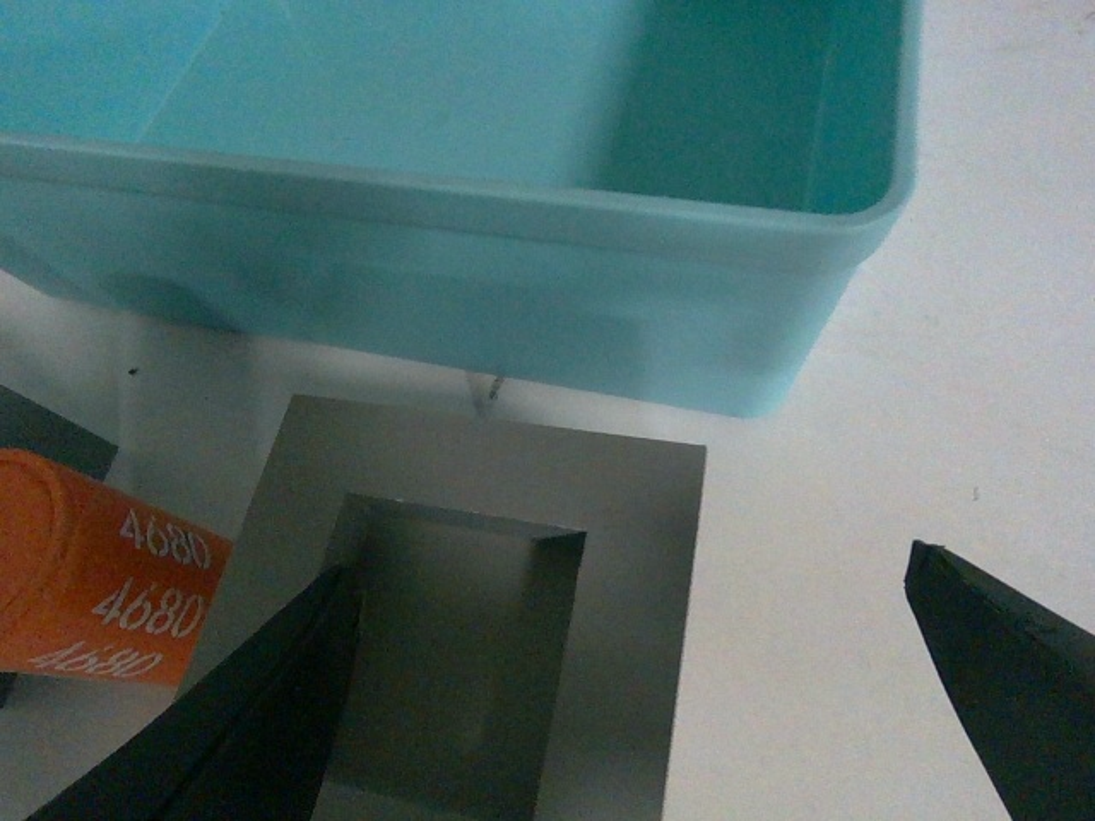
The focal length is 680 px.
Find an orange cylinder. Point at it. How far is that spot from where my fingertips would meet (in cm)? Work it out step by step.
Where the fingertips would meet: at (601, 571), depth ≈ 10.0 cm
Orange cylinder: at (108, 580), depth ≈ 15.7 cm
Forward = object depth − fingertip depth = 15.7 − 10.0 = 5.7 cm
Right of the fingertips ≈ -11.0 cm
Down from the fingertips ≈ 1.5 cm
Distance = √(forward² + right² + down²) = √(5.7² + (-11.0)² + 1.5²) = 12.5 cm
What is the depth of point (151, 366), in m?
0.267
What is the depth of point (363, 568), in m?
0.139
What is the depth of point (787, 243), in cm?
12.9
